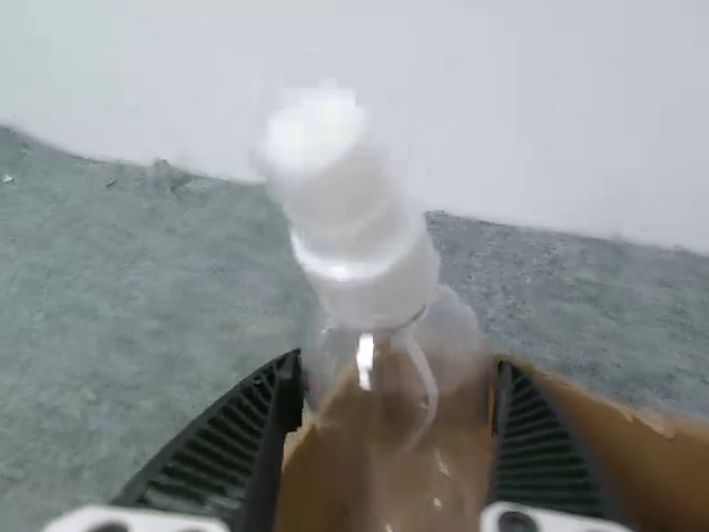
camera-to-point x=57, y=354 distance: 32 cm
point x=169, y=31 depth: 41 cm
closer: point x=655, y=84 or point x=58, y=323: point x=655, y=84
camera depth of point x=228, y=159: 48 cm
distance camera to point x=183, y=469: 8 cm
true distance point x=58, y=323 to point x=655, y=84: 40 cm
point x=411, y=77 depth value: 34 cm
